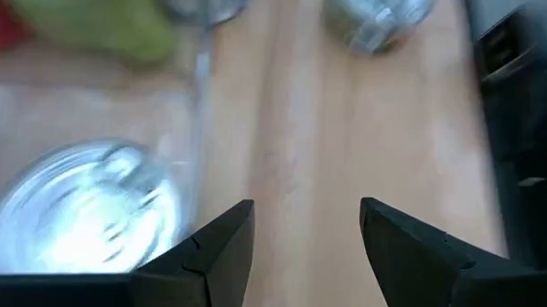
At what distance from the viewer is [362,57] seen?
251 mm

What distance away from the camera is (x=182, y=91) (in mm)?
217

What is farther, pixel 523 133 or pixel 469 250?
pixel 523 133

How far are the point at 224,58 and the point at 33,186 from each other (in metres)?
0.148

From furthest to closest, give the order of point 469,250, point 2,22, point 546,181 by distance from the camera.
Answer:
point 546,181 → point 2,22 → point 469,250

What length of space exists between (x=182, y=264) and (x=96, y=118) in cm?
17.9

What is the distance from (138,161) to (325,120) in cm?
13.3

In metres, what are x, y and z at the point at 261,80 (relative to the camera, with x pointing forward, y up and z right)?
(0.229, 0.056, -0.009)

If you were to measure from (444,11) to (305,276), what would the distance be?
0.280 metres

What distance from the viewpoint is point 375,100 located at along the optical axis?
23.7 centimetres

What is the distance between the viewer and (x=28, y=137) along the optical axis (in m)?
0.191

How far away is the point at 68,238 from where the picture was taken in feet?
0.457

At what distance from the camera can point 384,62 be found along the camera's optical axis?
0.252 meters

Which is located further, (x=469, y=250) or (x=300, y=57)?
(x=300, y=57)

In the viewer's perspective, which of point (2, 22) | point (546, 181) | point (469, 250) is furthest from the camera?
point (546, 181)

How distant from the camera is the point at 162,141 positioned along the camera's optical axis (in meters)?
0.201

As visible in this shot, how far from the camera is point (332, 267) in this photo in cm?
18.7

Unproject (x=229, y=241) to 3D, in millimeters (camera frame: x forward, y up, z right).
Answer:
(73, -22, -11)

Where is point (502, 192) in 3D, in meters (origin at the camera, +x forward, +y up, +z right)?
(0.224, -0.030, 0.178)

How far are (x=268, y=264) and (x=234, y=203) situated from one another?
4.4 cm

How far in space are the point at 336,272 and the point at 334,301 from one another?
1.7 centimetres

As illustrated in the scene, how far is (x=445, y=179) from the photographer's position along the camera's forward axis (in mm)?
221
